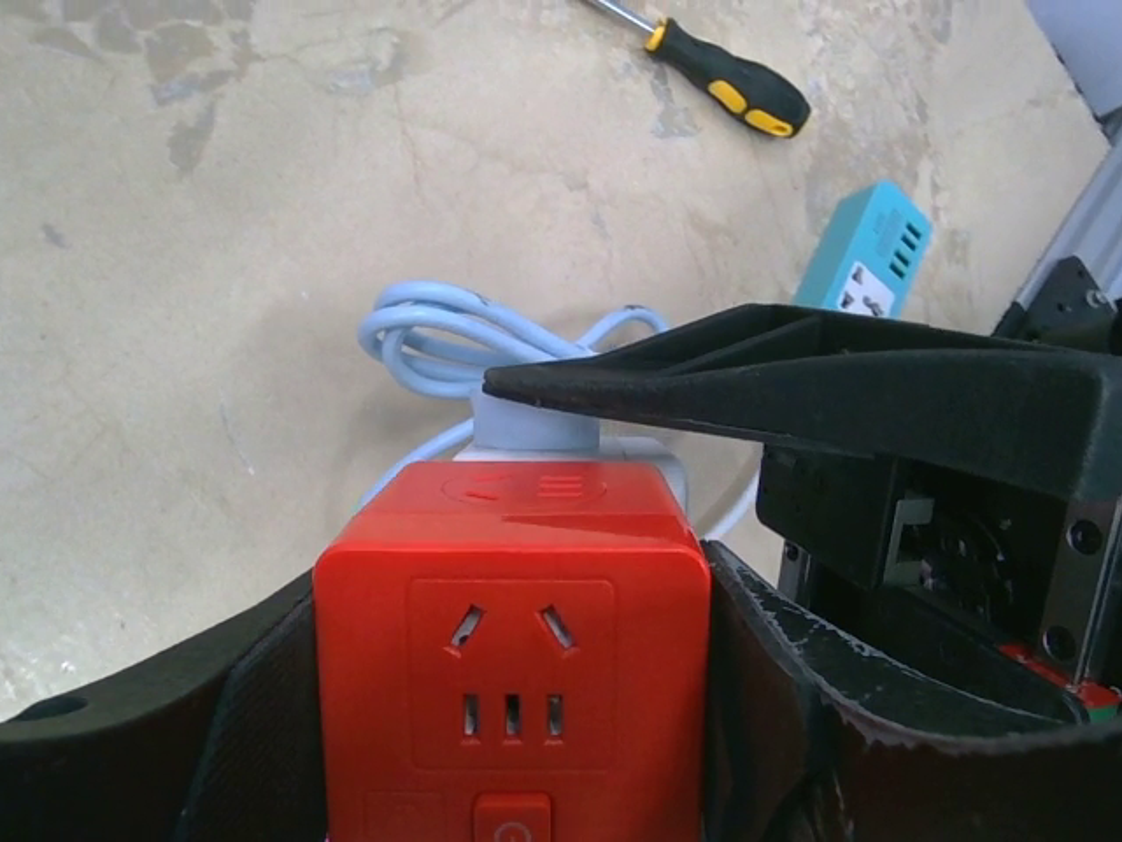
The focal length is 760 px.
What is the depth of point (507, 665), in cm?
10.7
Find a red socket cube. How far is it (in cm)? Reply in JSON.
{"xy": [511, 651], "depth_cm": 10.7}
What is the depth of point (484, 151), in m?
0.362
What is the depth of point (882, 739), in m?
0.067
